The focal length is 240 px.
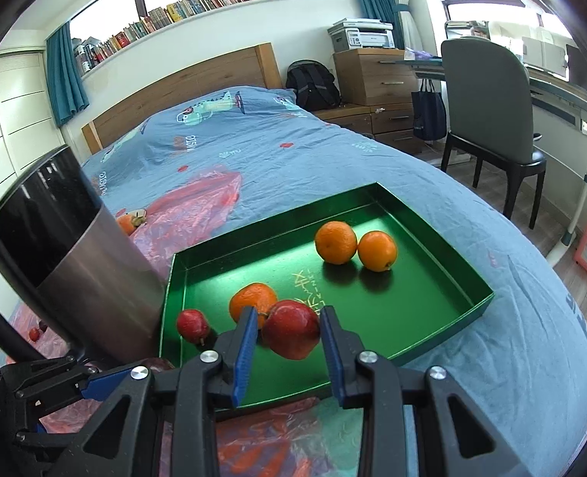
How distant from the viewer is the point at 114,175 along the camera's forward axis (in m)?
0.914

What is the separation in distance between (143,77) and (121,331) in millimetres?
1846

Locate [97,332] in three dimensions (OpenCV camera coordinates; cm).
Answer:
(-18.0, 8.4, 14.8)

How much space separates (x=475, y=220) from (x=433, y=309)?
0.144 m

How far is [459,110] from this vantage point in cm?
68.6

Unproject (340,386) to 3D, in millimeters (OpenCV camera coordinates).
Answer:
(16, 49, 67)

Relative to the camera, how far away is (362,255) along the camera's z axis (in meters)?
0.226

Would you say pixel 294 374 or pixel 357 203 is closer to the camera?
pixel 294 374

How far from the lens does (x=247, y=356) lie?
86mm

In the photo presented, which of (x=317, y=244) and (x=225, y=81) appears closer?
(x=317, y=244)

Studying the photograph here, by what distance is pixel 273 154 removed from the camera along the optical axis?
1.986ft

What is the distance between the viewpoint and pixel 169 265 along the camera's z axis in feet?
1.003

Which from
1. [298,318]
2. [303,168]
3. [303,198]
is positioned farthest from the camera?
[303,168]

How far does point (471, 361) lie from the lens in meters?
0.131

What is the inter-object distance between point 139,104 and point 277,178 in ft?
5.155

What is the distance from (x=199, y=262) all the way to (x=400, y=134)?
169.8 cm

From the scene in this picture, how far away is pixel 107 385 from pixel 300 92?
1670 mm

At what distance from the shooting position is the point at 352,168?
42.7 cm

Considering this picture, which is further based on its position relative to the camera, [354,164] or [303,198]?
[354,164]

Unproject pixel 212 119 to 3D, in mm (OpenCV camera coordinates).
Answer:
(-408, -617, 1053)

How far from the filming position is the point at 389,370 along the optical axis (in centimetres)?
6.7

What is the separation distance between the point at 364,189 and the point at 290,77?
1.533 m

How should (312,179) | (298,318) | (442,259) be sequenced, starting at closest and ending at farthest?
(298,318) → (442,259) → (312,179)
